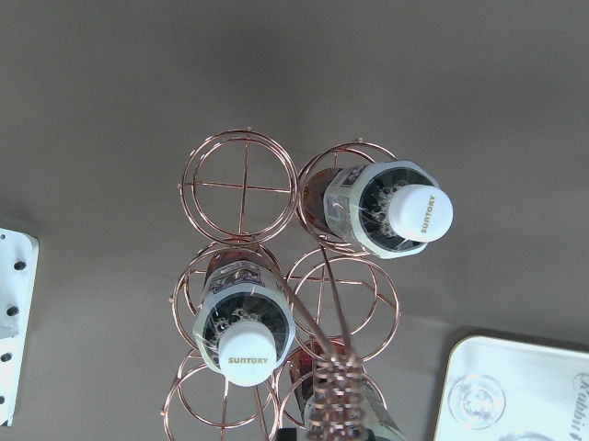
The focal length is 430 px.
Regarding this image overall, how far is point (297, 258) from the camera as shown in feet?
1.743

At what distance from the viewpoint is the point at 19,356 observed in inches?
20.93

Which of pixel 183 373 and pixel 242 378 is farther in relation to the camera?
pixel 183 373

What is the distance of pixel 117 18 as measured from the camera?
513 millimetres

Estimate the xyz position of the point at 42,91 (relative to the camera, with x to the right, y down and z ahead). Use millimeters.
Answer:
(-308, -161, 520)

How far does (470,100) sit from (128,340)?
516 mm

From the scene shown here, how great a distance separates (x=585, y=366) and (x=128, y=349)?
0.571 metres

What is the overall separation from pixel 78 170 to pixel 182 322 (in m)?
0.228

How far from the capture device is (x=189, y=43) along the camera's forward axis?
51.5 cm

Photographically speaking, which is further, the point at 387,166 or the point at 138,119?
the point at 138,119

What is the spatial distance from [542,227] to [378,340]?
0.245 meters

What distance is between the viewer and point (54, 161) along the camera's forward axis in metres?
0.526

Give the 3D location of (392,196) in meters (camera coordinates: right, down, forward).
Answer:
(0.053, -0.015, 0.231)

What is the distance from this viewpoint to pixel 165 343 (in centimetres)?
53.9

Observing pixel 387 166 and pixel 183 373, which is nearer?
pixel 387 166

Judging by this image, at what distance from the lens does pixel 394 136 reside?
520mm

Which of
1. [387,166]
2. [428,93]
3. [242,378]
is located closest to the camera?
[242,378]

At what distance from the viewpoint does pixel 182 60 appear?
0.516m

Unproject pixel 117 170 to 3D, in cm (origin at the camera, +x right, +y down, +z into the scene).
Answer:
(-21.8, -6.5, 52.6)

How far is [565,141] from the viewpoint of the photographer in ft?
1.700

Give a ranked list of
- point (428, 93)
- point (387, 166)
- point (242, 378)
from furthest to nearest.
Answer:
1. point (428, 93)
2. point (387, 166)
3. point (242, 378)

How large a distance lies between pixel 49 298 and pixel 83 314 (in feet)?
0.157

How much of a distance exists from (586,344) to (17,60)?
78.9 centimetres
